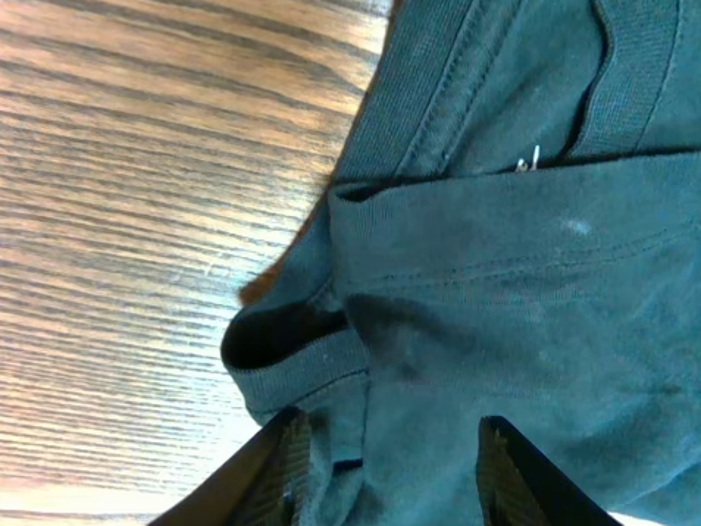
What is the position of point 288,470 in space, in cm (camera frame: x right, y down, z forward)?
(-1.0, 3.6, 8.3)

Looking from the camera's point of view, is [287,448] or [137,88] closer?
[287,448]

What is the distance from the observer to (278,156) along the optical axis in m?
0.123

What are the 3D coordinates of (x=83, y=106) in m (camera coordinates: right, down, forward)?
(-0.063, -0.037, 0.119)

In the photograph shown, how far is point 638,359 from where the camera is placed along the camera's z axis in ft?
0.475

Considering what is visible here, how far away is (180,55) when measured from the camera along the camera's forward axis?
0.373 ft

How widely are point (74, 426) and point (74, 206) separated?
77 millimetres

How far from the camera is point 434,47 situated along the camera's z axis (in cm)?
10.9

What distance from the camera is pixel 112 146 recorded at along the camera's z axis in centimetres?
12.3

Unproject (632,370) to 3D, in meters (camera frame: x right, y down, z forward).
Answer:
(0.092, 0.035, 0.146)

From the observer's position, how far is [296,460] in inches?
3.46

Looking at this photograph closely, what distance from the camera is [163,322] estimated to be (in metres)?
0.144

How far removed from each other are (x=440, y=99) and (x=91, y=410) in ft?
0.465

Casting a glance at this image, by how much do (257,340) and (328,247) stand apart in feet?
0.112

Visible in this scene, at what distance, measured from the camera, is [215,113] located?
11.9cm

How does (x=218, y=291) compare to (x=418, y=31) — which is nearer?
(x=418, y=31)

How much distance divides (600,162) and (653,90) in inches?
0.83

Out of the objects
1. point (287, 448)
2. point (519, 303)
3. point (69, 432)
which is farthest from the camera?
point (69, 432)

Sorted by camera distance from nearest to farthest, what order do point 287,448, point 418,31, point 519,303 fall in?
point 287,448
point 418,31
point 519,303

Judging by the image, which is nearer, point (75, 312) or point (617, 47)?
point (617, 47)

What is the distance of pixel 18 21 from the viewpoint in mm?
112

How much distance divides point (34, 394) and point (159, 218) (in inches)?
2.96
